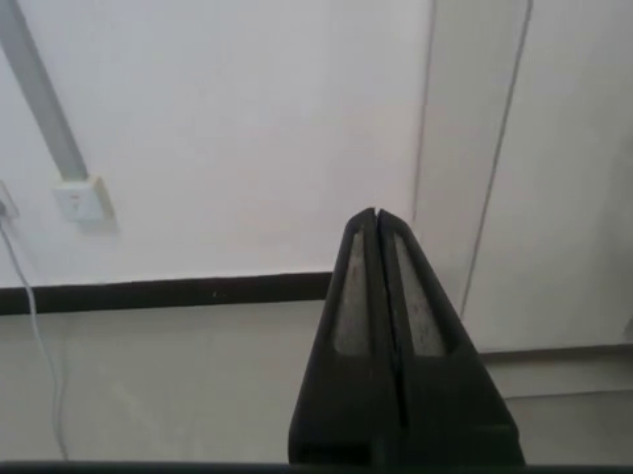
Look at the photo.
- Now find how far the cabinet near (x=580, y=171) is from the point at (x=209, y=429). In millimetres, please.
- 622 millimeters
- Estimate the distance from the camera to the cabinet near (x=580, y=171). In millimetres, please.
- 421 millimeters
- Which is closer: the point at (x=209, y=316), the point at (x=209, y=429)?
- the point at (x=209, y=429)
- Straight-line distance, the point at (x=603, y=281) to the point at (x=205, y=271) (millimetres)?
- 630 millimeters
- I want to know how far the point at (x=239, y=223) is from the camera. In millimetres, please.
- 737 millimeters
